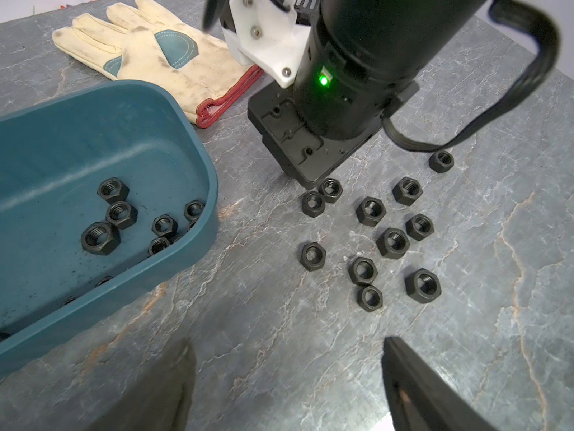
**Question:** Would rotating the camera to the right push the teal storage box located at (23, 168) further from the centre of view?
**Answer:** yes

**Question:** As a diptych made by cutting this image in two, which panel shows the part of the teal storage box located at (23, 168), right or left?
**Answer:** left

